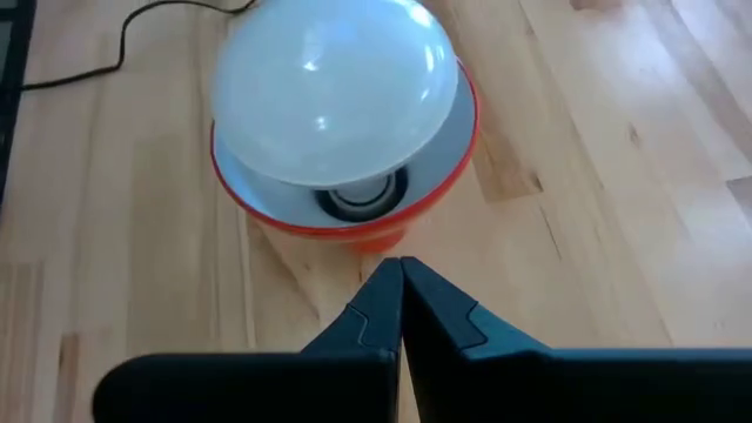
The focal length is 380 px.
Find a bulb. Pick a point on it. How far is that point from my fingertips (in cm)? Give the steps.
Where the fingertips would meet: pixel (410, 277), depth ≈ 10.9 cm
Bulb: pixel (335, 82), depth ≈ 13.2 cm
Ahead = object depth − fingertip depth = 13.2 − 10.9 = 2.3 cm
Right of the fingertips ≈ -2.4 cm
Down from the fingertips ≈ -6.3 cm
Total distance = √(ahead² + right² + down²) = √(2.3² + (-2.4)² + (-6.3)²) = 7.1 cm
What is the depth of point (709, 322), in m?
0.26
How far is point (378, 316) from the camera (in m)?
0.07
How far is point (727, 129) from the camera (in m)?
0.31
